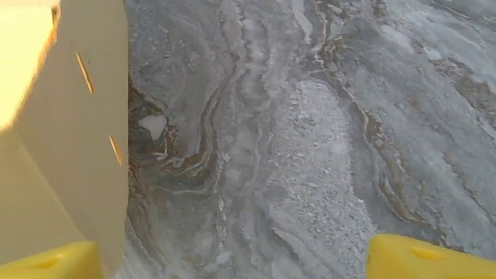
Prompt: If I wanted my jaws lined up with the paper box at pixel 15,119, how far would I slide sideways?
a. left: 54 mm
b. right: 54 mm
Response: a

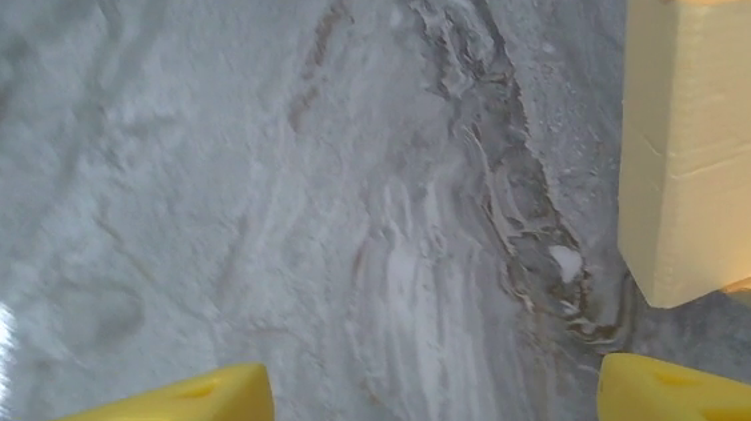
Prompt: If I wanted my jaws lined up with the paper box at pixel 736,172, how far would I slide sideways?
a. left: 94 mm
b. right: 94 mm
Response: b

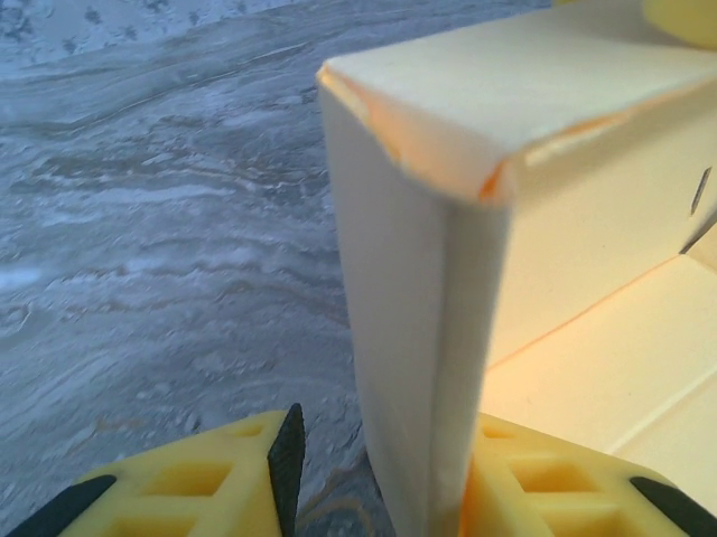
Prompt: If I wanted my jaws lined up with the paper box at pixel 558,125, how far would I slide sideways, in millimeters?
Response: right: 20 mm

